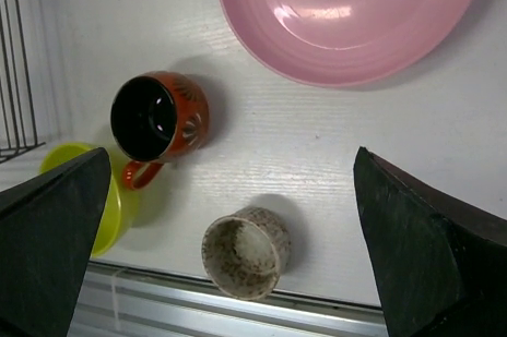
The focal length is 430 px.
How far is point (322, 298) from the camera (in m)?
0.37
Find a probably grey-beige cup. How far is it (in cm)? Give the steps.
Pixel: (247, 245)
Opposite edges: (202, 253), (290, 253)
Apparent span = 290 − 202 = 88 px
True span ≈ 7.5 cm
Distance from the camera = focal length × true span / apparent span = 430 × 7.5 / 88 = 36.6 cm
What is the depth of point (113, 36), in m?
0.45
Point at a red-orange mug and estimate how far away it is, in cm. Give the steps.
Pixel: (160, 116)
Opposite edges: (115, 137), (209, 117)
Apparent span = √((209 − 115)² + (137 − 117)²) = 96 px
True span ≈ 8.6 cm
Distance from the camera = focal length × true span / apparent span = 430 × 8.6 / 96 = 38.5 cm
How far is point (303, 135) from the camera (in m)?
0.36
